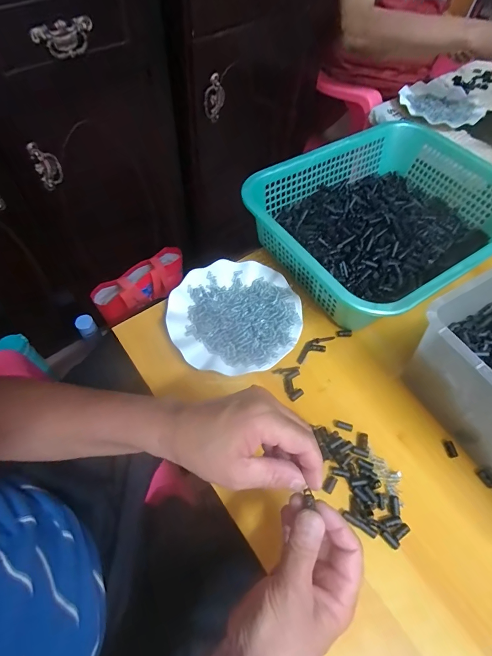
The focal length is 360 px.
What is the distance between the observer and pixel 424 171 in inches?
25.77

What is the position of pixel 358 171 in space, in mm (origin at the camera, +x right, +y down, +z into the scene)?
(206, -286, 650)

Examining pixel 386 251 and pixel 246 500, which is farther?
pixel 386 251

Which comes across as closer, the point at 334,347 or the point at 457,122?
the point at 334,347

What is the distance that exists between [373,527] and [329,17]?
0.959m

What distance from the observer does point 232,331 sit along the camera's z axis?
0.472 metres

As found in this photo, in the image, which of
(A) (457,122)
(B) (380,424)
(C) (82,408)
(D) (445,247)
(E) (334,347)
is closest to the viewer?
(C) (82,408)

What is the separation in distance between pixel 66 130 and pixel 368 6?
0.720m

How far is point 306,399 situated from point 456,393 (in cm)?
16.5

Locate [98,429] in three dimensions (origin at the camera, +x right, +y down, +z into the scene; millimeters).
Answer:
(-127, 87, 305)

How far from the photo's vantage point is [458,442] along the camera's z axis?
0.435 metres

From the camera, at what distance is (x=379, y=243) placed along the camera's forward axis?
530 millimetres

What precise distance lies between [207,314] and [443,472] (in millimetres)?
344

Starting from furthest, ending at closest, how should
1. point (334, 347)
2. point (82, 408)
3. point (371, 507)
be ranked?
point (334, 347), point (371, 507), point (82, 408)

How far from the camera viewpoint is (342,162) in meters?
0.614

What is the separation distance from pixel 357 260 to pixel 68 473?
0.487 meters

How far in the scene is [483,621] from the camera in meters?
0.352

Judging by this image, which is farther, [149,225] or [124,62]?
[149,225]

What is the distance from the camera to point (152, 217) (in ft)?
2.855

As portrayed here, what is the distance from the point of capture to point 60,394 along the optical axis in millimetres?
336

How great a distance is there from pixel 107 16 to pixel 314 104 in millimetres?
566

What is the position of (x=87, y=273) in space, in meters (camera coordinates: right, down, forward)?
(-0.412, -0.141, 0.908)

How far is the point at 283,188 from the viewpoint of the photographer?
57.0cm
